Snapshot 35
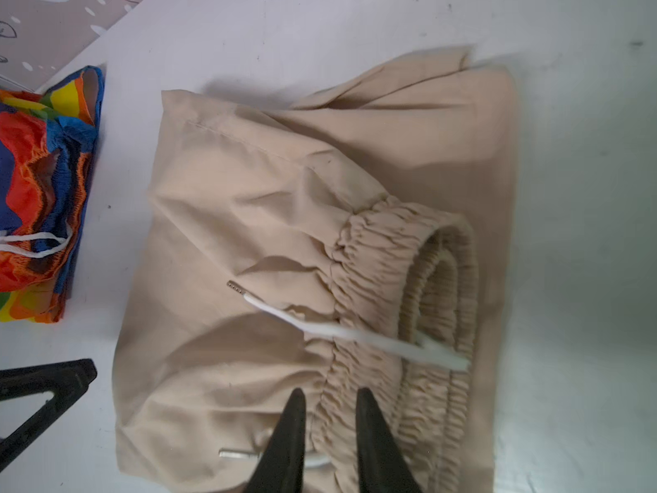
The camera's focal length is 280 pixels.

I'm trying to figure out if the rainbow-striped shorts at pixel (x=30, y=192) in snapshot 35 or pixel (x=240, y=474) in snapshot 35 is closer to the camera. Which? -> pixel (x=240, y=474) in snapshot 35
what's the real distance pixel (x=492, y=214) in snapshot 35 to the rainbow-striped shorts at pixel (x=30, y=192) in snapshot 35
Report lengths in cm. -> 52.8
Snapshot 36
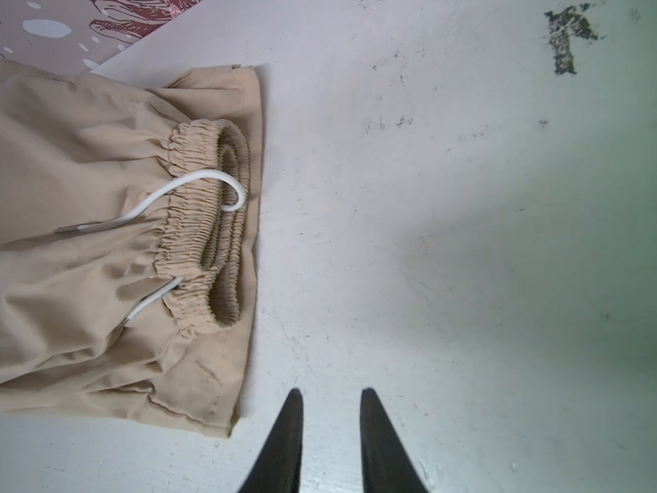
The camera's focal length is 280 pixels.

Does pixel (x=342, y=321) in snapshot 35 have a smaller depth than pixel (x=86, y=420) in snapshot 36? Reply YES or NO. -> YES
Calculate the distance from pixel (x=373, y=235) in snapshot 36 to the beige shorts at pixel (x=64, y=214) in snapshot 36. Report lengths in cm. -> 25.1
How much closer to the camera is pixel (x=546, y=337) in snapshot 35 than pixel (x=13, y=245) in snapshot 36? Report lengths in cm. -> 7.7
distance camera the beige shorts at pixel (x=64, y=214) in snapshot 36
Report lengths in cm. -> 23.0
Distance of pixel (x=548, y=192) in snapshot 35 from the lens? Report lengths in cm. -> 14.5
